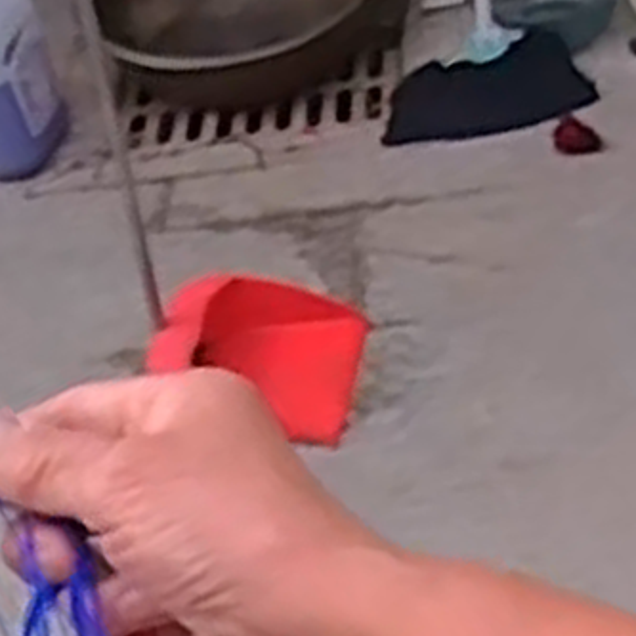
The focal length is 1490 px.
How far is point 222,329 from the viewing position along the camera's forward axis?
2.20 metres

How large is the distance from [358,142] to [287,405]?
32.06 inches

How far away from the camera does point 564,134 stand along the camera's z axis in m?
2.62

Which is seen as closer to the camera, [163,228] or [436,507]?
[436,507]

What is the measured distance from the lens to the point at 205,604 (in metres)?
0.36

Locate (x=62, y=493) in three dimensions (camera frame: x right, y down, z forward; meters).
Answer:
(-0.065, 0.045, 0.386)

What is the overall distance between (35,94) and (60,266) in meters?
0.34

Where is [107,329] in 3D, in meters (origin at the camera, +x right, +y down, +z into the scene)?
(-0.365, 0.022, 2.657)

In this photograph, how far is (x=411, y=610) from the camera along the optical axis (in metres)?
0.34

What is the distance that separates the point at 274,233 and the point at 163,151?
43.1 cm

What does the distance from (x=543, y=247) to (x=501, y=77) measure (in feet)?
1.56

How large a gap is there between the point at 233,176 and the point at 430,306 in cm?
52.9

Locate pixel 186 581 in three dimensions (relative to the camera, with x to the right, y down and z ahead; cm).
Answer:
(-3.2, 6.4, 36.2)

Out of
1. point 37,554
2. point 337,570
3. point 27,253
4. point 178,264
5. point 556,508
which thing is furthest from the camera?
point 27,253

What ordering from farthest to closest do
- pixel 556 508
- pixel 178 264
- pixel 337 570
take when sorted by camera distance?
pixel 178 264 → pixel 556 508 → pixel 337 570

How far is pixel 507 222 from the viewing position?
100.06 inches

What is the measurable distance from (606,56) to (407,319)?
80.2cm

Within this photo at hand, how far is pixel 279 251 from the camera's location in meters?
2.55

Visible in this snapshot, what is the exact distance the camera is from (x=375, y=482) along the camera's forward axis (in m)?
1.94

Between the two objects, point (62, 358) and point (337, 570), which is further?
point (62, 358)

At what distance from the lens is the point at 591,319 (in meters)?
2.26

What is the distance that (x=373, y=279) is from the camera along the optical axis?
247.4cm

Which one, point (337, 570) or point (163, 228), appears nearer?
point (337, 570)
